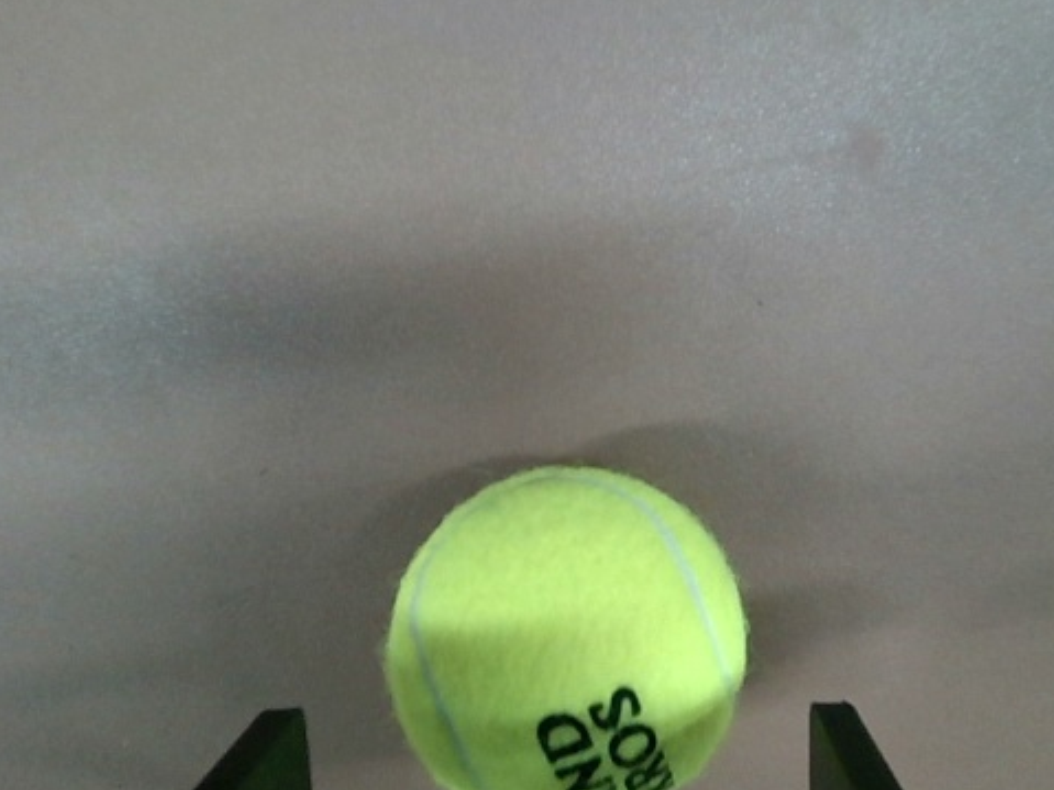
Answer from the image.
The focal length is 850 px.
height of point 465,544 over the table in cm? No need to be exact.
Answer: 5 cm
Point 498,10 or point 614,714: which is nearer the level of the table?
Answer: point 498,10
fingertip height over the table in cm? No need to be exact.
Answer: 3 cm
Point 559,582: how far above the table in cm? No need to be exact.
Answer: 6 cm
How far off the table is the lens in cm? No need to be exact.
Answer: 18 cm
